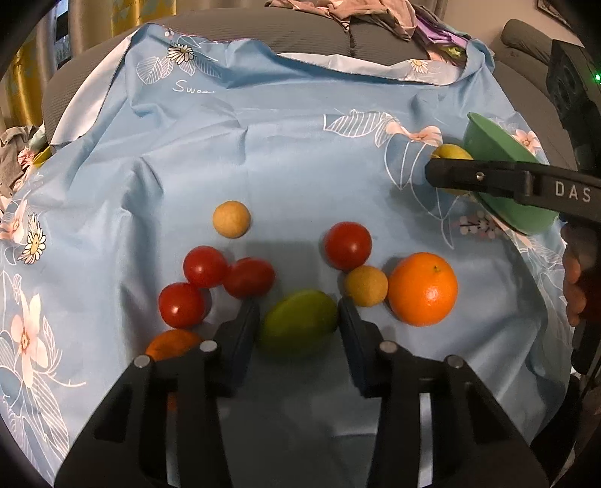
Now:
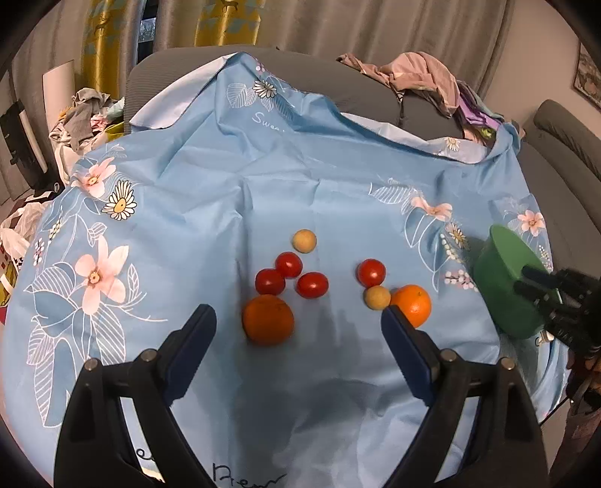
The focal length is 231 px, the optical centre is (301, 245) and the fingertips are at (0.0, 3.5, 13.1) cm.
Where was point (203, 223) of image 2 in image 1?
[97, 238]
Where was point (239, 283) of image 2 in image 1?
[129, 322]
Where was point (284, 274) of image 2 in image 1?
[196, 287]
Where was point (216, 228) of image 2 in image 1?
[109, 238]
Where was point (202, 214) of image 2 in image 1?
[94, 226]
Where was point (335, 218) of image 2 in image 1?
[281, 173]
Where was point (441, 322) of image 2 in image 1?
[468, 297]
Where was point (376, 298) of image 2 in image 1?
[363, 291]
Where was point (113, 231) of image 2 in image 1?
[26, 280]
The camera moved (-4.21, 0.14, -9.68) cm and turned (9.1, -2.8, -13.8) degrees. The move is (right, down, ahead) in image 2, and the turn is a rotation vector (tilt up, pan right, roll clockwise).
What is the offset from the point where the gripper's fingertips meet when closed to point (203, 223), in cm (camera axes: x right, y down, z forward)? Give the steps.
Same point in image 1: (97, 238)
Lens distortion: too large to triangulate
Depth by eye ≈ 23.0 cm
Right of the camera ≈ -10.5 cm
Down from the camera ≈ -2.3 cm
From the fingertips = (right, down, depth) - fingertips = (-10.5, -2.3, 23.0) - (0.0, 3.5, 13.1) = (-10.5, -5.8, 9.9) cm
Between the fingers? no
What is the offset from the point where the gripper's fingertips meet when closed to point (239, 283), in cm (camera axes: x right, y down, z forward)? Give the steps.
Same point in image 1: (129, 322)
Lens distortion: too large to triangulate
Depth by eye ≈ 18.2 cm
Right of the camera ≈ -5.1 cm
Down from the camera ≈ 3.1 cm
From the fingertips = (right, down, depth) - fingertips = (-5.1, 3.1, 18.2) - (0.0, 3.5, 13.1) = (-5.1, -0.4, 5.1) cm
Between the fingers? no
